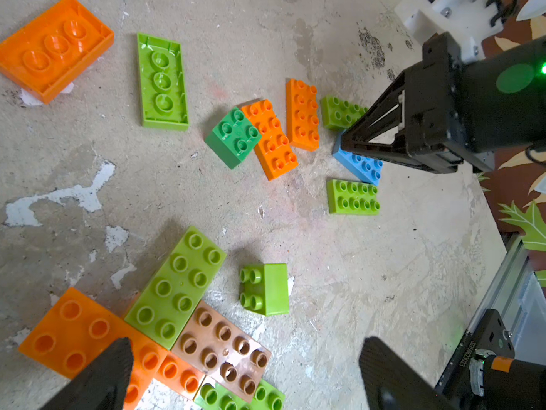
**Question:** In a mirror-image copy of the picture, is the large orange brick located at (76, 332) farther left than the brown two-by-four brick located at (220, 350)?
**Answer:** no

**Question:** Which side of the gripper, right or left, faces toward the upside-down lime brick located at (162, 81) in the camera image?
**Answer:** left

**Question:** Would a robot be mistaken if it reported that the lime green two-by-four brick located at (178, 287) appears right of the upside-down orange brick located at (50, 48) in the camera image?
**Answer:** no

**Question:** Splitting the image down the middle, would the left piece hold more or less of the upside-down lime brick located at (162, 81) than the right piece?
**Answer:** more

**Question:** Moving the center of a region of interest from the large orange brick located at (76, 332) over to the lime green two-by-four brick located at (178, 287), is the horizontal move to the right or left?
**Answer:** right

